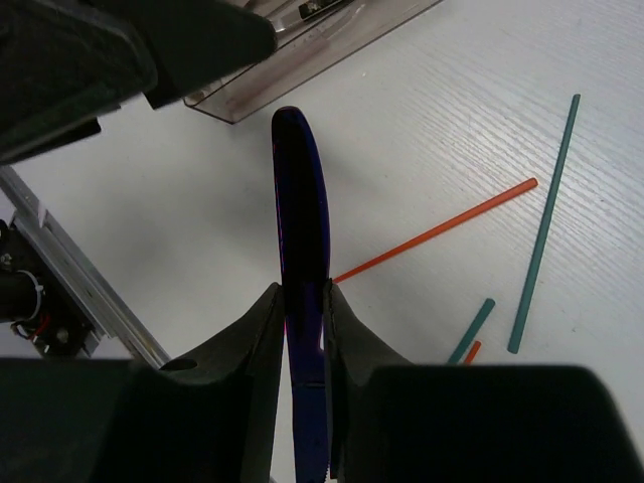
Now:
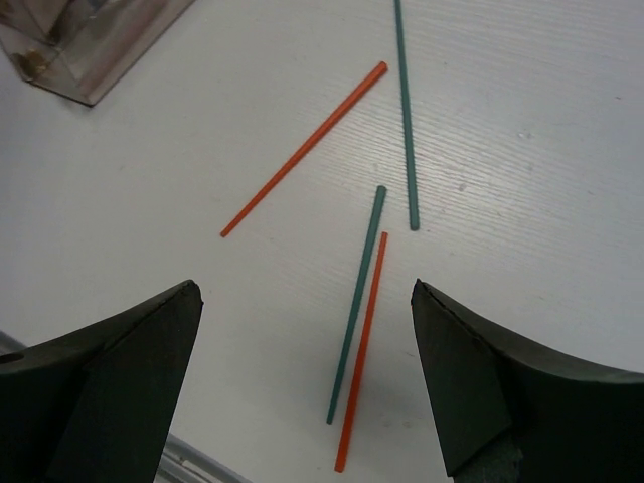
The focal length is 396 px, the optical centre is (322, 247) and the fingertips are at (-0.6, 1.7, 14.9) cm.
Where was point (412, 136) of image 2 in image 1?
[540, 263]
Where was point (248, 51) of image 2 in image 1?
[396, 119]
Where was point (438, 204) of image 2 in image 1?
[543, 337]
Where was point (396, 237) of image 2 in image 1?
[491, 350]
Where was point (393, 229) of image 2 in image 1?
[490, 342]
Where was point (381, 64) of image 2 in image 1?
[532, 181]
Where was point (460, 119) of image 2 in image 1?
[598, 262]
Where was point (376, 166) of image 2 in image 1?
[493, 276]
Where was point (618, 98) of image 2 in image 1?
out of view
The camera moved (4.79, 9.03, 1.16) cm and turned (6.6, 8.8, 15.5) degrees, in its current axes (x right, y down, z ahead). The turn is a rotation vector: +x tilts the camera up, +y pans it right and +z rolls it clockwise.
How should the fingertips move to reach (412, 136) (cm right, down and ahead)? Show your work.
In image 1: (540, 263)
Lens distortion: small
Corrected for the turn = (540, 263) rotated by (-6.6, -8.8, -15.5) degrees = (470, 258)
Shift in y = 258 − 136 = 122 px
Pixels from centre = 258 − 247 = 11 px
Depth = (focal length × move down − pixels from centre × move ahead) ÷ shift = (396 × 9.03 − 11 × 1.16) ÷ 122 = (3575.88 − 12.76) ÷ 122 = 3563.12 ÷ 122 = 29.2 cm
Right of the camera = (x − centre x) × depth ÷ focal length = (412 − 322) × 29.2 ÷ 396 = 6.6 cm
Down from the camera = (y − centre y) × depth ÷ focal length = (136 − 247) × 29.2 ÷ 396 = -8.2 cm
Offset = (right, down, depth) − fingertips = (6.6, -8.2, 29.2) − (-0.6, 1.7, 14.9) = (7.2, -9.9, 14.3) cm
Between the fingers? no
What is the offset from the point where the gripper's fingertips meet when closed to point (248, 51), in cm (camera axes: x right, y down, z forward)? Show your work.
In image 1: (396, 119)
Lens distortion: small
Corrected for the turn = (396, 119) rotated by (-6.6, -8.8, -15.5) degrees = (304, 162)
Shift in y = 162 − 51 = 111 px
Pixels from centre = 162 − 247 = -85 px
Depth = (focal length × move down − pixels from centre × move ahead) ÷ shift = (396 × 9.03 − (-85) × 1.16) ÷ 111 = (3575.88 − (-98.6)) ÷ 111 = 3674.48 ÷ 111 = 33.1 cm
Right of the camera ≈ -6.3 cm
Down from the camera ≈ -16.6 cm
Offset = (right, down, depth) − fingertips = (-6.3, -16.6, 33.1) − (-0.6, 1.7, 14.9) = (-5.7, -18.3, 18.2) cm
Between the fingers? no
